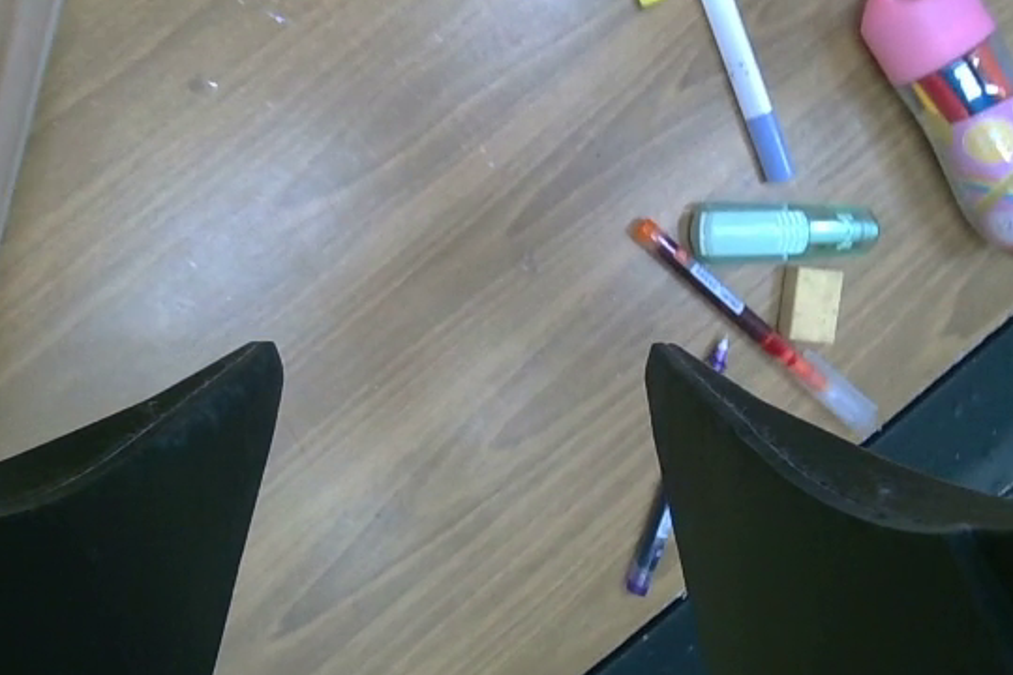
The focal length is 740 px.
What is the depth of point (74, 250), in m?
0.29
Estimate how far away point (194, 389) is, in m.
0.12
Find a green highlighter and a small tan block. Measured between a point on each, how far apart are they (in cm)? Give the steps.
Green highlighter: at (726, 233), depth ≈ 31.1 cm
Small tan block: at (811, 302), depth ≈ 32.0 cm
Gap in the image plane ≈ 5.0 cm
Depth gap = 32.0 − 31.1 = 0.9 cm
Total distance = √(gap in the image plane² + depth gap²) = √(5.0² + 0.9²) = 5.1 cm
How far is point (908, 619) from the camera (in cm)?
5.8
